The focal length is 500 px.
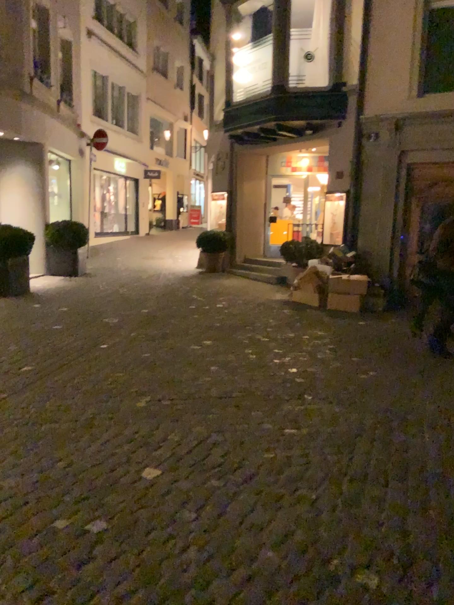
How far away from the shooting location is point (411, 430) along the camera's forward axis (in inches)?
135

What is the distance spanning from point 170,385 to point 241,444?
3.94ft

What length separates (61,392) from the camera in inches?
152

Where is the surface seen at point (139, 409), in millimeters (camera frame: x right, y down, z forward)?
(-625, 816, 3596)

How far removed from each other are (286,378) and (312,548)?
2.37 m

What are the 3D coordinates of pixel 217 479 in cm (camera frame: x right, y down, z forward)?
(-5, 98, 264)

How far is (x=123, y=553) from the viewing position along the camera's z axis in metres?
2.05

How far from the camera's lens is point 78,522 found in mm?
2240

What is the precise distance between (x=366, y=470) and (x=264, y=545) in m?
0.95

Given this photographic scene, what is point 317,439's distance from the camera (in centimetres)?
319

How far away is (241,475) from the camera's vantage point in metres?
2.70

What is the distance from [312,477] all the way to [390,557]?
0.67 metres

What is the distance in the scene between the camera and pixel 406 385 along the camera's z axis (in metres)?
4.43

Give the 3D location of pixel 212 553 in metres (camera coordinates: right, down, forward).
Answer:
(-0.06, 1.07, 2.07)

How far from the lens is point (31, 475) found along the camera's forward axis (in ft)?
8.66

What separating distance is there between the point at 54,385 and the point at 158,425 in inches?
46.2

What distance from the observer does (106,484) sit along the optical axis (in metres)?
2.56
